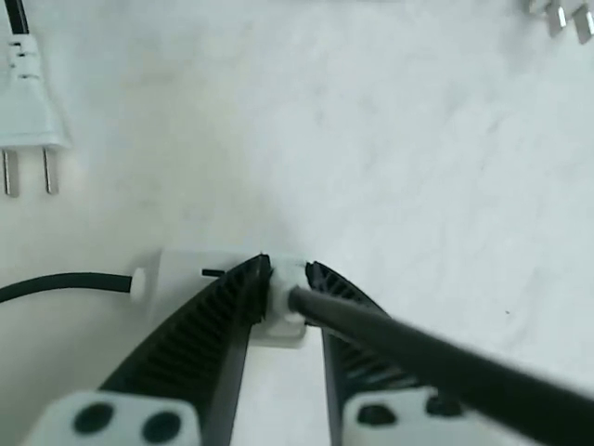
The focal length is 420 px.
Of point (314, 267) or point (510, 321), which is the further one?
point (510, 321)

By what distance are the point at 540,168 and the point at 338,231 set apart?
0.273 feet

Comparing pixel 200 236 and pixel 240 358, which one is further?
pixel 200 236

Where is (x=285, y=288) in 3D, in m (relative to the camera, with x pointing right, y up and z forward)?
(-0.002, -0.021, 0.124)

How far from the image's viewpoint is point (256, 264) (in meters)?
0.129

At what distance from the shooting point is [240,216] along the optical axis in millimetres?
154

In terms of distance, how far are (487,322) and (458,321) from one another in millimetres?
11

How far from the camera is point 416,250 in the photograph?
15.7 cm

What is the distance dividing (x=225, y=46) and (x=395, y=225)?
0.093 metres

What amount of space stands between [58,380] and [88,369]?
0.010 meters

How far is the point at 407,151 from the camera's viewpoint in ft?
0.526

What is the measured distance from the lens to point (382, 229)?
157 mm

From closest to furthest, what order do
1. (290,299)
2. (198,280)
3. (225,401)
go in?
1. (225,401)
2. (290,299)
3. (198,280)

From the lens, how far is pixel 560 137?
166 mm

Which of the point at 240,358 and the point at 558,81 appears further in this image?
the point at 558,81

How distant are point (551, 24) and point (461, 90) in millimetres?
47

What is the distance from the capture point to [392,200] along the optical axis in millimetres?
158

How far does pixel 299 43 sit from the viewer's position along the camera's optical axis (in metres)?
0.161

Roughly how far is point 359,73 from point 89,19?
0.102 metres

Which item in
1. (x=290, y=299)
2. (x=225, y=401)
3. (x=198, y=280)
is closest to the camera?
(x=225, y=401)

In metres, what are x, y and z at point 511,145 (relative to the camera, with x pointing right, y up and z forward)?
(0.085, 0.028, 0.164)

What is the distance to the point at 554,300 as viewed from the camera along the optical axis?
160mm

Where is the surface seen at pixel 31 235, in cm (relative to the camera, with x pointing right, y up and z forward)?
(-9.1, -0.7, 14.7)
